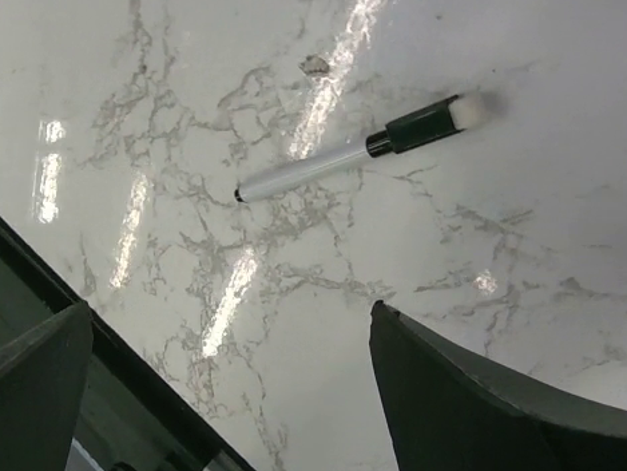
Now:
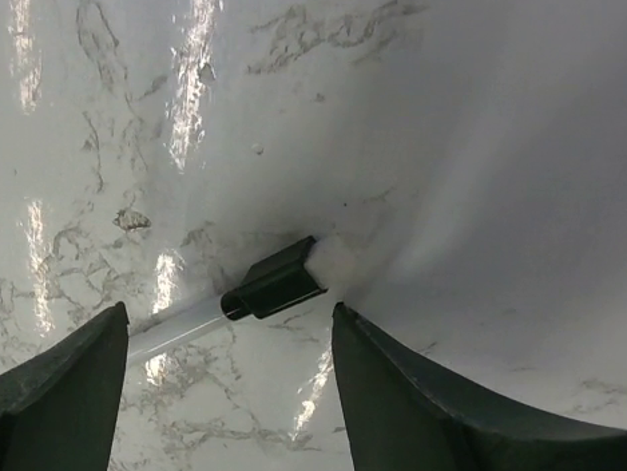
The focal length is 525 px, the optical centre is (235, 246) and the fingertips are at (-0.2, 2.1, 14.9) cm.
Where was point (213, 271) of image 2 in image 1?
[365, 120]
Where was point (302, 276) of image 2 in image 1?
[444, 115]
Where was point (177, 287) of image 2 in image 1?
[330, 131]
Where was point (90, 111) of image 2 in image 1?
out of view
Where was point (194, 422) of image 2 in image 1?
[297, 266]
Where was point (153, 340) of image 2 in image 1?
[291, 173]
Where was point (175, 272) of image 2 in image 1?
[334, 117]
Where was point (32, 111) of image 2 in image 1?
out of view
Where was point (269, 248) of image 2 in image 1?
[419, 103]
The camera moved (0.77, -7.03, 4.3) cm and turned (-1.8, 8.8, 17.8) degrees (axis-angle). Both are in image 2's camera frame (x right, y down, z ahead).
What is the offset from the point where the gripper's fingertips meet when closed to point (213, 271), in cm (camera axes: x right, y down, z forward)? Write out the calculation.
In image 1: (365, 120)
Lens distortion: small
With the camera's turn undone = (365, 120) rotated by (1.8, -8.8, -17.8) degrees = (238, 84)
Parallax in y = 84 - 271 = -187 px
Pixels from centre = 84 - 246 = -162 px
Depth = (focal length × move down - pixels from centre × move ahead) / parallax = (525 × (-7.03) - (-162) × 4.3) / (-187) = (-3690.75 - (-696.6)) / (-187) = -2994.15 / (-187) = 16.0 cm
Right of the camera = (x - centre x) × depth / focal length = (213 - 235) × 16.0 / 525 = -0.7 cm
Down from the camera = (y - centre y) × depth / focal length = (271 - 246) × 16.0 / 525 = 0.8 cm
Offset = (right, down, depth) - fingertips = (-0.7, 0.8, 16.0) - (-0.2, 2.1, 14.9) = (-0.5, -1.3, 1.1) cm
If I closed now, would that point be between the fingertips? no
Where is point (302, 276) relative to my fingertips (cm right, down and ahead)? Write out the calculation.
In image 1: (444, 115)
Lens distortion: small
With the camera's turn undone = (444, 115) rotated by (1.8, -8.8, -17.8) degrees = (308, 59)
Parallax in y = 59 - 276 = -217 px
Pixels from centre = 59 - 246 = -187 px
Depth = (focal length × move down - pixels from centre × move ahead) / parallax = (525 × (-7.03) - (-187) × 4.3) / (-217) = (-3690.75 - (-804.1)) / (-217) = -2886.65 / (-217) = 13.3 cm
Right of the camera = (x - centre x) × depth / focal length = (302 - 235) × 13.3 / 525 = 1.7 cm
Down from the camera = (y - centre y) × depth / focal length = (276 - 246) × 13.3 / 525 = 0.8 cm
Offset = (right, down, depth) - fingertips = (1.7, 0.8, 13.3) - (-0.2, 2.1, 14.9) = (1.9, -1.3, -1.6) cm
If I closed now, would that point be between the fingertips? no
